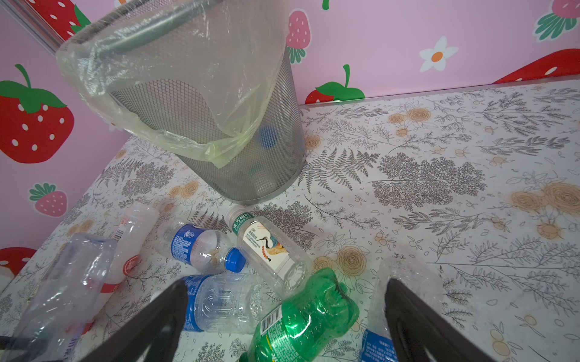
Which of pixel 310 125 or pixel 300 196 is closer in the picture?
pixel 300 196

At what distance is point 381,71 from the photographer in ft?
1.466

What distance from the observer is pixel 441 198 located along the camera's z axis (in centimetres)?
30.0

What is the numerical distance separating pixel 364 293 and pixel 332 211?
117 mm

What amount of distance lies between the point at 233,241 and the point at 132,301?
0.192 m

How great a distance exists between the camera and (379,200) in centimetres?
32.5

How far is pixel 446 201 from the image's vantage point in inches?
11.68

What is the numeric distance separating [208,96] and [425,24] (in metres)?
0.419

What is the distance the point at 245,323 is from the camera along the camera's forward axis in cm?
23.5

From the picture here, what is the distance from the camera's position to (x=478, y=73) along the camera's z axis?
409mm

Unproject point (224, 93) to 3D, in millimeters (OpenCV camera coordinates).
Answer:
(-60, -75, 196)

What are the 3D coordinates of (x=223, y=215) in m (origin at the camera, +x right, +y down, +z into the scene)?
(-0.123, 0.071, 0.395)

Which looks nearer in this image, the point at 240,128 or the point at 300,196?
the point at 240,128

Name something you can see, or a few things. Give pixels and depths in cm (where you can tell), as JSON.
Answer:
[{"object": "green bottle", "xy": [301, 316], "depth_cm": 21.1}, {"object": "bin", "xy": [220, 125], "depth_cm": 21.1}, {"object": "white-labelled clear bottle", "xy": [269, 247]}]

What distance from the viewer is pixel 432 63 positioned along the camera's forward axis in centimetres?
41.4

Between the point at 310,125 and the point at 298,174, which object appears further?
the point at 310,125

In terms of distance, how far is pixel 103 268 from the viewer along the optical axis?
325 millimetres

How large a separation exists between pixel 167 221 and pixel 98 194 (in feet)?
0.960
